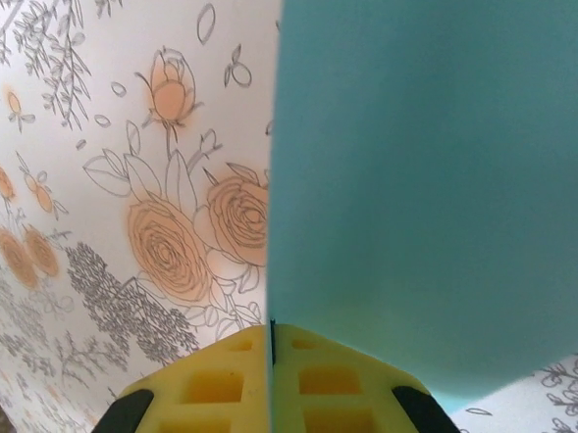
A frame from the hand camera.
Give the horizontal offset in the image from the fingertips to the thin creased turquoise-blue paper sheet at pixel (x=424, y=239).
My estimate is 1.2 inches right.
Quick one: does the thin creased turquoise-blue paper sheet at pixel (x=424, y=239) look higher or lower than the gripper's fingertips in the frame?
In the frame, the thin creased turquoise-blue paper sheet at pixel (x=424, y=239) appears higher than the gripper's fingertips.
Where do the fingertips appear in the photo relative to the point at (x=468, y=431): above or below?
In the photo, the fingertips are above the point at (x=468, y=431).
